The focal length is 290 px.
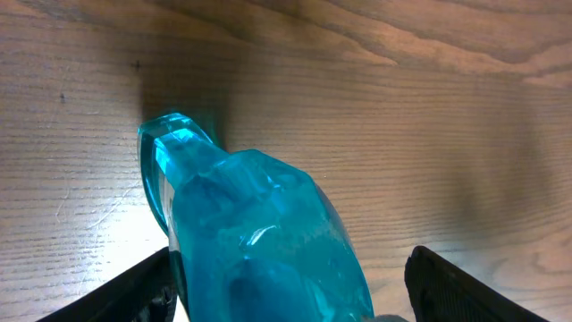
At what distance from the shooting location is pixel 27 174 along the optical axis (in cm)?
14.4

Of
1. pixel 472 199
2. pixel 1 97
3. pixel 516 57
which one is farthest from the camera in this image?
pixel 472 199

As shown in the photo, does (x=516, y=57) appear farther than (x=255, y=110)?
Yes

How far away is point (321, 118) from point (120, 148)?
12.0 centimetres

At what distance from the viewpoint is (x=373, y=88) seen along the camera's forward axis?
0.653ft

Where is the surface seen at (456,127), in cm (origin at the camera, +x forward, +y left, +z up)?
(23.5, -13.7, 2.8)

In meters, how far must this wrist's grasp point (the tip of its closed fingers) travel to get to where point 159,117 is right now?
0.110

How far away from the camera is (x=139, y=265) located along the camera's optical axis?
0.081 meters

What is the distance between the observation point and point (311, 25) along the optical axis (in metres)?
0.173

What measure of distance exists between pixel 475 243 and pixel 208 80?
29.0 centimetres

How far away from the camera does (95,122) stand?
14.9 centimetres

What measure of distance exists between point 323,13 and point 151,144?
4.92 inches

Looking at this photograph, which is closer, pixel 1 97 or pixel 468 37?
pixel 1 97

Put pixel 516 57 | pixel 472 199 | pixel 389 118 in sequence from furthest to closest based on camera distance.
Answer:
pixel 472 199
pixel 516 57
pixel 389 118

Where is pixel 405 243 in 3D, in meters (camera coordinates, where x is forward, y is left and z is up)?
(0.249, -0.101, -0.071)

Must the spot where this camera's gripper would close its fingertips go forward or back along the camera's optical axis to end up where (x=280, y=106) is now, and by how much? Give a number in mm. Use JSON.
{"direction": "forward", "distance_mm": 85}

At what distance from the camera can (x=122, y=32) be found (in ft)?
0.468

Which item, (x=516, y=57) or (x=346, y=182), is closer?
(x=346, y=182)

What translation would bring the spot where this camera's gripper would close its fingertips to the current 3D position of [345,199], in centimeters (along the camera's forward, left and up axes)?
(12.0, -4.4, 0.5)

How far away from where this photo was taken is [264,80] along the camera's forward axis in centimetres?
17.3

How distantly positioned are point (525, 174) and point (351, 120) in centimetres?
21.1

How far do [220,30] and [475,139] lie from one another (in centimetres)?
22.3

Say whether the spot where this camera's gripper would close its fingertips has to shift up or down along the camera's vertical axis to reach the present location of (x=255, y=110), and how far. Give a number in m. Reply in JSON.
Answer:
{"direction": "up", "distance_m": 0.065}

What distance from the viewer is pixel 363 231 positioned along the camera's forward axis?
0.753ft

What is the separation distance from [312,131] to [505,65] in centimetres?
17.9

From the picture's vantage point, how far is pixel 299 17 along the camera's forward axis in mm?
170

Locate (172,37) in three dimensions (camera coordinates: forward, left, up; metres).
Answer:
(0.151, 0.060, 0.065)
